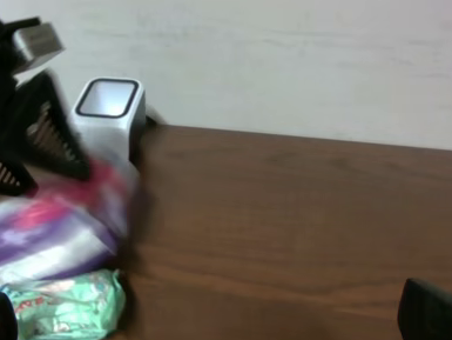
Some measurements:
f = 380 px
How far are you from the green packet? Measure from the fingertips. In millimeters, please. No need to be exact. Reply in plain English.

My estimate: 190 mm.

